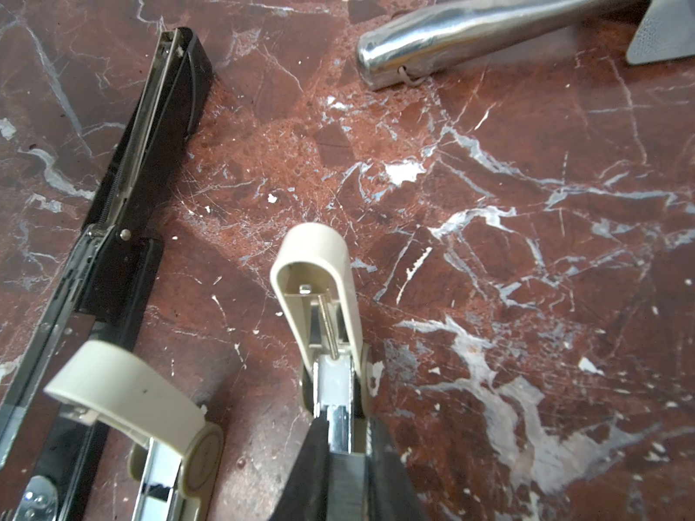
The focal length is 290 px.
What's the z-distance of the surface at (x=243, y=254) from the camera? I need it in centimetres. ~16.8 cm.
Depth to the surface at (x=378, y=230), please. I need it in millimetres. ~157 mm.
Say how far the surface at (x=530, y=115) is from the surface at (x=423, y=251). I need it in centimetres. ~9.4 cm.
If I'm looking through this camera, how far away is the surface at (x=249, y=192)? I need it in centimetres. ~18.0 cm.
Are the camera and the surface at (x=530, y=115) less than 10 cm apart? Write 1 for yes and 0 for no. 0
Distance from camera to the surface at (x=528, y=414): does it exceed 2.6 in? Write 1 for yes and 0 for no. 1
